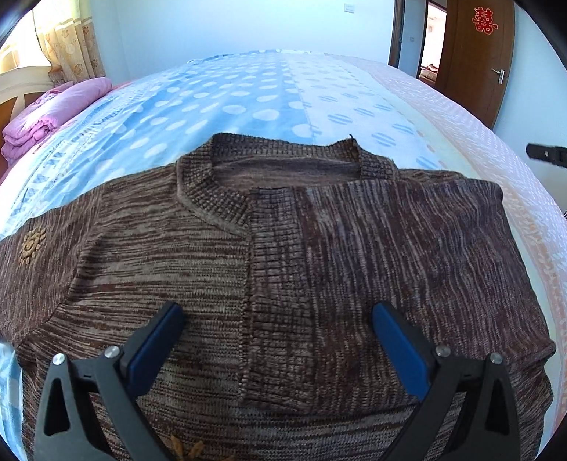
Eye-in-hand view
From the camera, how far is the spot at (361,265)? In inches, please.
Answer:
4.5
Guess how far the spot at (397,101) is from the lens. In inches, please.
Answer:
13.2
Would you say the spot at (197,64) is behind the spot at (227,156), depth-wise, from the camera's view? Answer yes or no.
Answer:
Yes
i need the depth for the spot at (359,268)
In inches, please.
Answer:
4.5
Report the depth value at the spot at (259,93). In inches, please.
Answer:
12.2
The spot at (301,58) is how far from the camera? In inches, please.
Answer:
24.7
Distance, the spot at (397,101) to the spot at (197,64)? In inches, please.
Answer:
32.7
